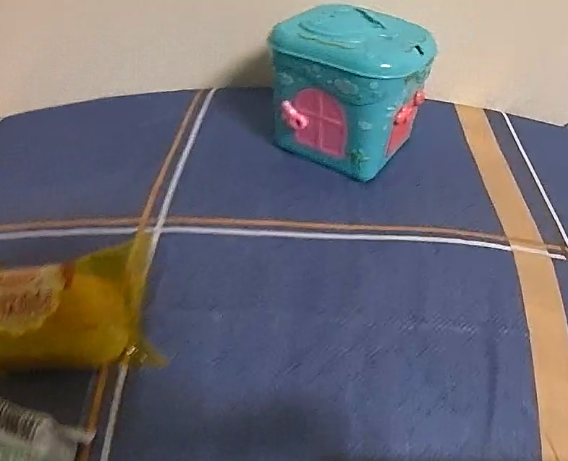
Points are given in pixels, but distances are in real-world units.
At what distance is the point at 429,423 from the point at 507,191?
0.543 feet

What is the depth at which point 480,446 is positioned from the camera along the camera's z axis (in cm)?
15.4

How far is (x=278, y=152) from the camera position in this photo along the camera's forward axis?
0.28 meters

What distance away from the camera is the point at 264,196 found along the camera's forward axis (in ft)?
0.82

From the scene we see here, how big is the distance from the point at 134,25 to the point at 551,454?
370 millimetres

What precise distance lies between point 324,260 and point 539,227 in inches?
5.37

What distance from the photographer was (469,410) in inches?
6.50

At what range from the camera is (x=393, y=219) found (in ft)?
0.78

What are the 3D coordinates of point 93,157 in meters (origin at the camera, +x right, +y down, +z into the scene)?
(-0.126, -0.055, 0.282)

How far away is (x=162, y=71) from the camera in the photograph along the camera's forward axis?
1.078 ft

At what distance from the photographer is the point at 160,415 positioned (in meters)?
0.16

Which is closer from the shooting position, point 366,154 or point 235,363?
point 235,363

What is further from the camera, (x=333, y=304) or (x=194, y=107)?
(x=194, y=107)

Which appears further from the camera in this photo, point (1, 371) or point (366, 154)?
point (366, 154)

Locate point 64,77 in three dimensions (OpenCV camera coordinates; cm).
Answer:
(-17.5, -13.8, 32.6)

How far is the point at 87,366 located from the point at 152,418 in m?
0.04

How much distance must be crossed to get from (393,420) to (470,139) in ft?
0.71

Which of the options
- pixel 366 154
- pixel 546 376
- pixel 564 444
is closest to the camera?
pixel 564 444

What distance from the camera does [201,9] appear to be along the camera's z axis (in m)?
0.29

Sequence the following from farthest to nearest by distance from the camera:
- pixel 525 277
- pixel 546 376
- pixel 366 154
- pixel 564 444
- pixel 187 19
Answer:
pixel 187 19 > pixel 366 154 > pixel 525 277 > pixel 546 376 > pixel 564 444

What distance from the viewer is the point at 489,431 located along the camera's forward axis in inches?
6.24

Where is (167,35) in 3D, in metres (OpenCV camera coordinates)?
(-0.084, -0.153, 0.309)

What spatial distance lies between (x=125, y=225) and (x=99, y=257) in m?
0.06
